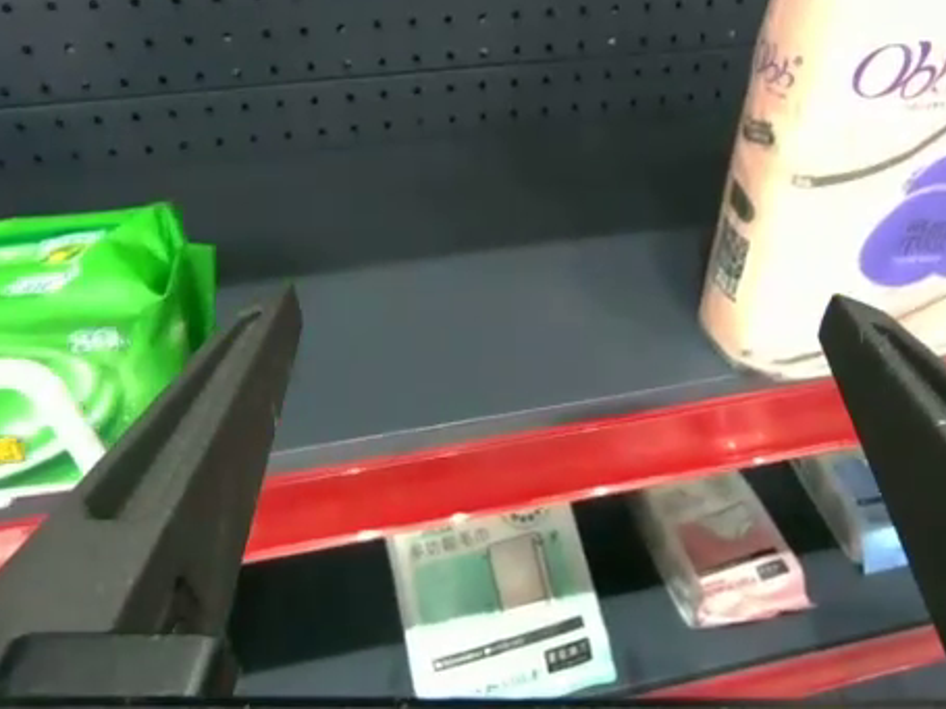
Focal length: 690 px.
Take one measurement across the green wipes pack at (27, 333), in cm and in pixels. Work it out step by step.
Actual span ≈ 10.7 cm
Edge pixels: (16, 218), (43, 493)
Span in pixels = √((43 - 16)² + (493 - 218)²) = 276 px
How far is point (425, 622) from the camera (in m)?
0.58
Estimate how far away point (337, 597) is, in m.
0.66
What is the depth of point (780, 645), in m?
0.64
